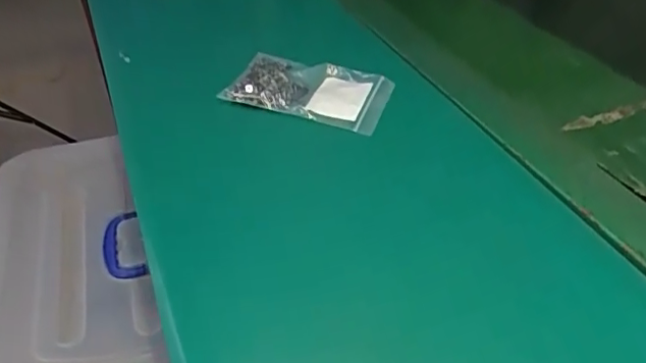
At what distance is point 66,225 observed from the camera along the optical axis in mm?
1010

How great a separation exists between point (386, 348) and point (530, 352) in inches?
7.03

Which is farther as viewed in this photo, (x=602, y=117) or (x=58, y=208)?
(x=58, y=208)

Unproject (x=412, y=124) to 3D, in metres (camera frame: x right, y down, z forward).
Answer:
(0.086, -0.054, 0.548)

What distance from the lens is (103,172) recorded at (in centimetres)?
100.4

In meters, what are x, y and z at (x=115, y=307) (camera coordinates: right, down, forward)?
(-0.310, 0.188, 0.852)

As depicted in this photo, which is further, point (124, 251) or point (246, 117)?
point (124, 251)

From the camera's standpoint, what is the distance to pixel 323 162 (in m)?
0.57

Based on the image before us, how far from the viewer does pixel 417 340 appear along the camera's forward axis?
2.412 feet

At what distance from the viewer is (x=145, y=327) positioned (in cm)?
78.9

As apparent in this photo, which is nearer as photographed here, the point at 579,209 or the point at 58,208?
the point at 579,209

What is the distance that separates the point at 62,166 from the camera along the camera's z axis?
3.481 ft

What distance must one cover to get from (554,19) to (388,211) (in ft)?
2.29

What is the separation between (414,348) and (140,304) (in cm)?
39.2

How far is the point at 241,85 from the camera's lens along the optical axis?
0.56 metres

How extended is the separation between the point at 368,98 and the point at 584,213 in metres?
0.23

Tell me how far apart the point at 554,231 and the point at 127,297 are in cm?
60.0

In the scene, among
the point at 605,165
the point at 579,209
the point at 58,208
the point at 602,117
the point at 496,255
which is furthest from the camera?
the point at 58,208

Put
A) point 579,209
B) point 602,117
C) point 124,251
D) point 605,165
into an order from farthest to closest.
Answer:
point 124,251, point 602,117, point 605,165, point 579,209

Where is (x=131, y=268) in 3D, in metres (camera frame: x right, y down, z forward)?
(-0.289, 0.132, 0.864)

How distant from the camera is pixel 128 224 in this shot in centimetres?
94.5

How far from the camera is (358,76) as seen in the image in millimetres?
576

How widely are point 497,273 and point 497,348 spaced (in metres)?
0.10
